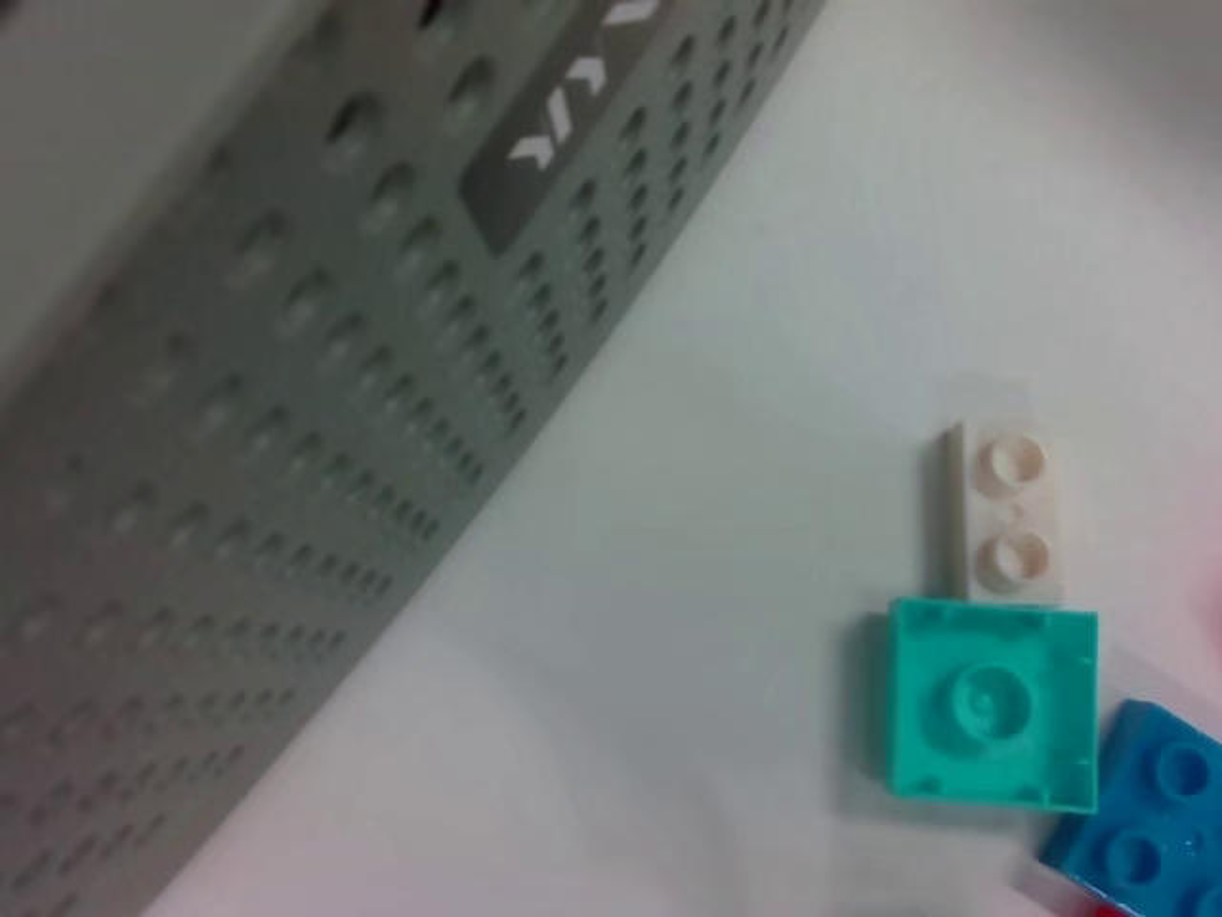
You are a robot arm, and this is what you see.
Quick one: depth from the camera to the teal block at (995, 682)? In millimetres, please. Somewhere near 192 millimetres.
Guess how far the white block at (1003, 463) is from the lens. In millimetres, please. Maybe 196 millimetres.
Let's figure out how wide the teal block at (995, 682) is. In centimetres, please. Just about 3.3 centimetres.
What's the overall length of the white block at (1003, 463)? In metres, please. Probably 0.030 metres.
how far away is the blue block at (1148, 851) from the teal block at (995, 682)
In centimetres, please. Approximately 3.4 centimetres.
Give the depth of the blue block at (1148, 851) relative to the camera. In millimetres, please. Its depth is about 185 millimetres.
